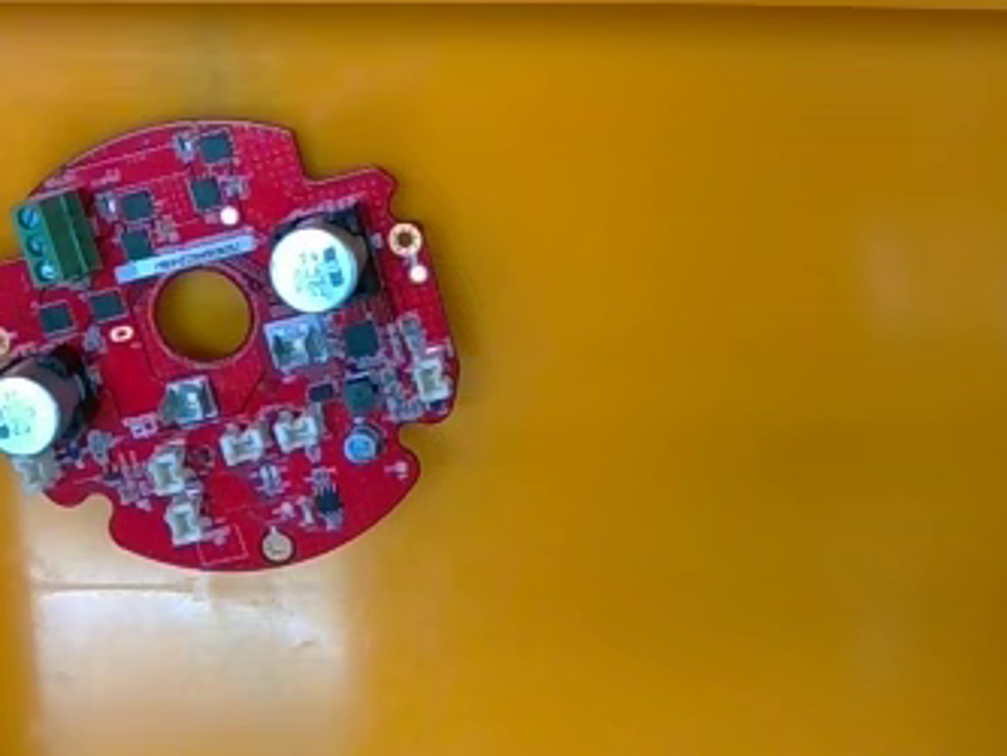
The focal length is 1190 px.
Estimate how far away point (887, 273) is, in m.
0.24
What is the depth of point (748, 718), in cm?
28.5
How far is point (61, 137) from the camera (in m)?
0.23
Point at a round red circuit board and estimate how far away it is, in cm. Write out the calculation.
Location: (213, 343)
Edge pixels: (196, 122), (234, 571)
Size in the image = √((234 - 196)² + (571 - 122)²) = 451 px
True size ≈ 9.1 cm
Depth = focal length · true size / size in the image = 1190 · 9.1 / 451 = 24.0 cm
